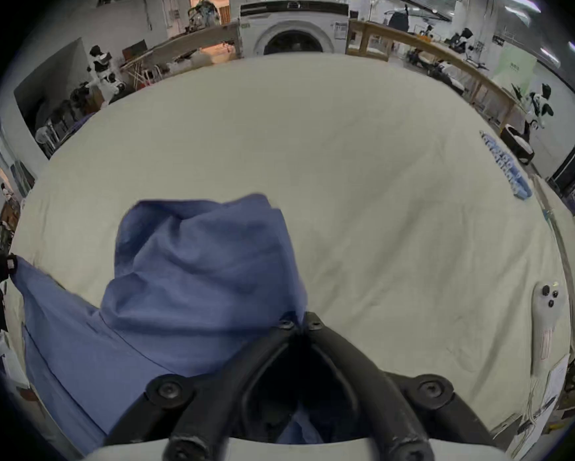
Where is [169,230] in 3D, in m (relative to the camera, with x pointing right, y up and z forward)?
(-0.135, -0.001, 0.189)

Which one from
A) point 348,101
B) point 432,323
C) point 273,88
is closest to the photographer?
point 432,323

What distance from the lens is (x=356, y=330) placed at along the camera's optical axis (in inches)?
4.24

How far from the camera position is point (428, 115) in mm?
243

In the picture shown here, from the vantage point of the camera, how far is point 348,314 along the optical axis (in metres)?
0.113

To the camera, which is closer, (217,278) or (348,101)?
(217,278)

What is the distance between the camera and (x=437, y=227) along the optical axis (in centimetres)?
13.7

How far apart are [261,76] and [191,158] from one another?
29.2cm

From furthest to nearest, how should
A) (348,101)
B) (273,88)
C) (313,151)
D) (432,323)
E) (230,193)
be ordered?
1. (273,88)
2. (348,101)
3. (313,151)
4. (230,193)
5. (432,323)

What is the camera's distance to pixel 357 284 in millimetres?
122

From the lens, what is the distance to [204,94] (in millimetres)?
297

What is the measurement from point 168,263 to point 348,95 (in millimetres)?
366

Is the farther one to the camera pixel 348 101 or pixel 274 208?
pixel 348 101

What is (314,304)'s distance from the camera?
0.122 m

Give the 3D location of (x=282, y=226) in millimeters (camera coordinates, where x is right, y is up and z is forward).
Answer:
(-5, 4, 177)

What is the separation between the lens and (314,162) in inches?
6.98

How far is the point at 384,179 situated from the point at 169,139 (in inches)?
11.40

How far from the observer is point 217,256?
180 mm

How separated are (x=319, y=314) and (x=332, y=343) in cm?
2.6

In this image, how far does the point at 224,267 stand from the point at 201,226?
0.166 ft

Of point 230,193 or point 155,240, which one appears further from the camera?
point 155,240

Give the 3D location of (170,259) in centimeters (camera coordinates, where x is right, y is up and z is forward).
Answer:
(-13.0, -3.1, 18.2)

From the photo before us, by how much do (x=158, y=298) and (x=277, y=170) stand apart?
0.596 ft
